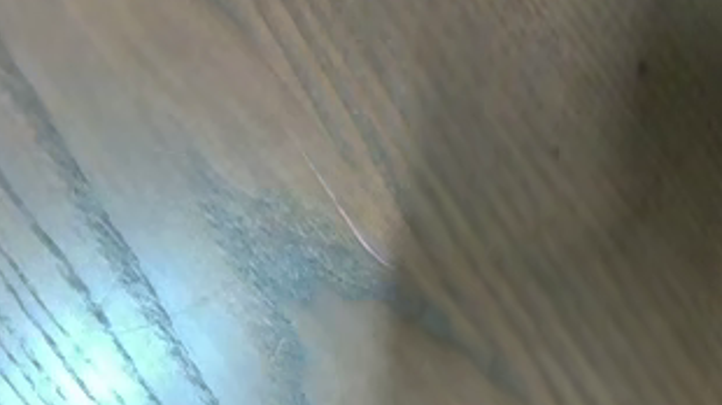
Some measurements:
[request] From the camera, how far is pixel (574, 357)?
[reply] 23.6cm
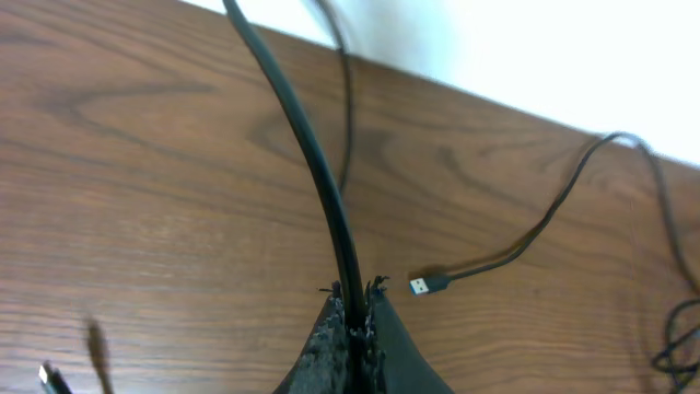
[request] From the camera, how far is pixel (653, 97)?
[reply] 31.2cm
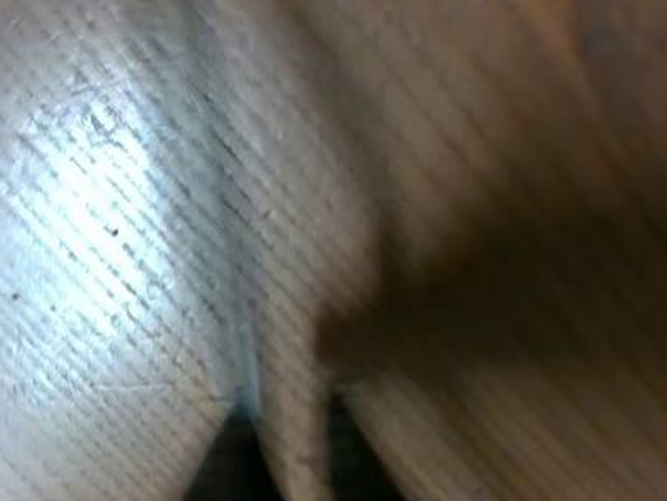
[request] From the camera, how far is pixel (289, 98)?
[reply] 9.6cm
